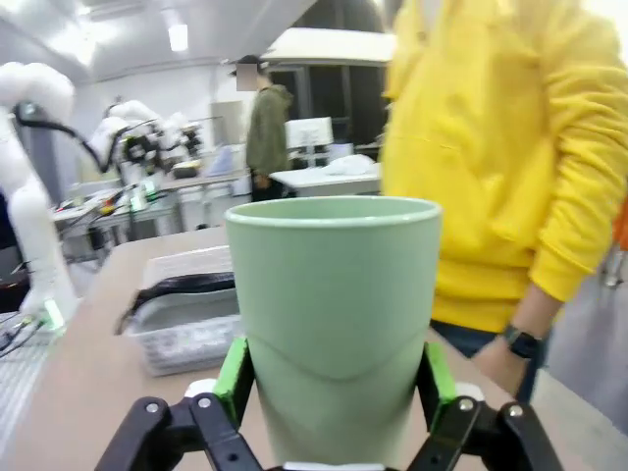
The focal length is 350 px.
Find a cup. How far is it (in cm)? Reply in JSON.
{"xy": [334, 314], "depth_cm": 9.6}
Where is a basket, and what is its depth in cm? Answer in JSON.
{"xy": [187, 339], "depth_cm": 41.3}
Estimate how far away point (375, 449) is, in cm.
11.8
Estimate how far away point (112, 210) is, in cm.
208.0
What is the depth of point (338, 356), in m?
0.10
